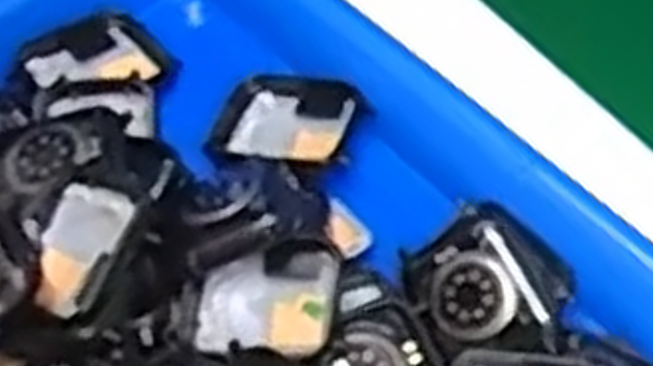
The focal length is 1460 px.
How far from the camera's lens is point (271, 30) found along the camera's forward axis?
47.8 centimetres

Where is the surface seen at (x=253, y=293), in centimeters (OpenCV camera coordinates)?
(-2.0, 3.0, 40.1)

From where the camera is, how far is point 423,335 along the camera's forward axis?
0.399 m

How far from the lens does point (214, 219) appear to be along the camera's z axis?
15.79 inches

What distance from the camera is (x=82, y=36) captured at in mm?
479

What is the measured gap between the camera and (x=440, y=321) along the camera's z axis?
0.400 metres

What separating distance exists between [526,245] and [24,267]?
13.5cm

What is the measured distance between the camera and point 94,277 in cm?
38.8

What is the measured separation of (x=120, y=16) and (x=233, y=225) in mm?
117

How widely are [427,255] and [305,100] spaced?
0.254 ft

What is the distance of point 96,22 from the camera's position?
1.575 feet

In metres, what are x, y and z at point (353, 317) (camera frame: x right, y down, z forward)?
(0.007, 0.036, 0.396)

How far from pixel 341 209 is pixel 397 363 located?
6.3 centimetres

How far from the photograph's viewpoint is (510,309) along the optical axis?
1.293ft

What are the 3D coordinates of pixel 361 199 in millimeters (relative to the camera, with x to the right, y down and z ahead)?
(11, 5, 442)

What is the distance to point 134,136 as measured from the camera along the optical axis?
42.8cm
